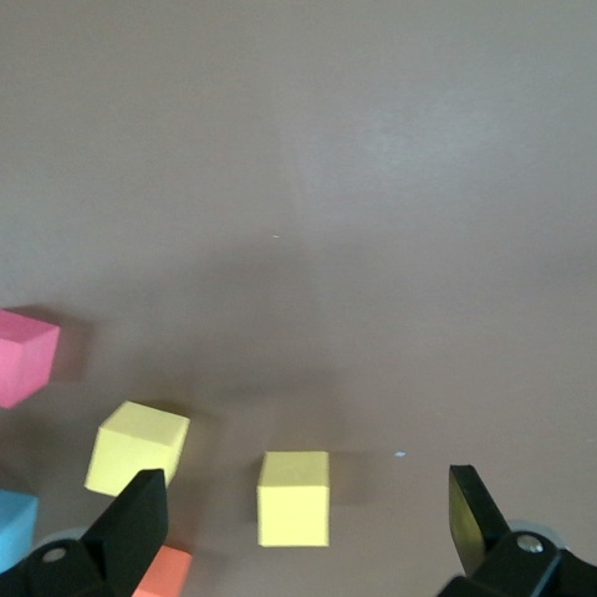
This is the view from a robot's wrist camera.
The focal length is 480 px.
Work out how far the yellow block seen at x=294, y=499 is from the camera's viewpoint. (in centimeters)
Maybe 43 centimeters.
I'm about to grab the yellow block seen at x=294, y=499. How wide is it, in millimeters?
64 millimeters wide.
